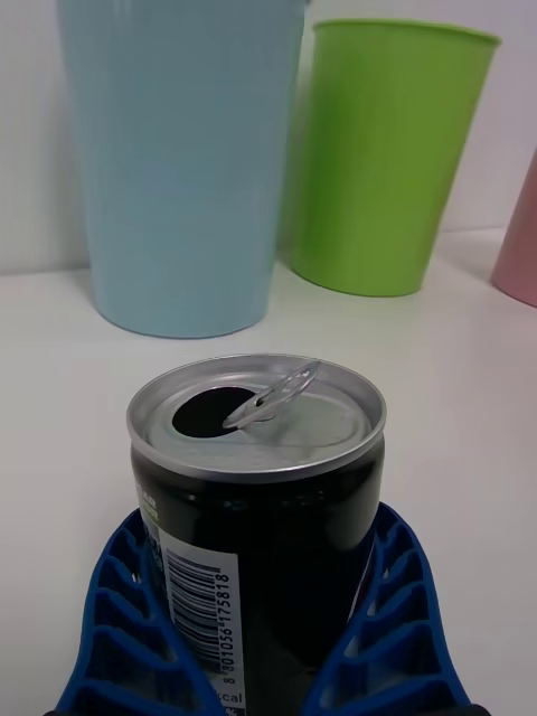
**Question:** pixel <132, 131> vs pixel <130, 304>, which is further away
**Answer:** Pixel <130, 304>

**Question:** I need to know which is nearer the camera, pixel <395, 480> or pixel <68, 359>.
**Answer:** Pixel <395, 480>

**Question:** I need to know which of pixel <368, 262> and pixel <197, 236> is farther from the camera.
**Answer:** Pixel <368, 262>

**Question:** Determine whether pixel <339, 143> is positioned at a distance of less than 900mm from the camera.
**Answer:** Yes

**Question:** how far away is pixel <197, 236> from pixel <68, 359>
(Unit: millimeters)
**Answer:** Around 121mm

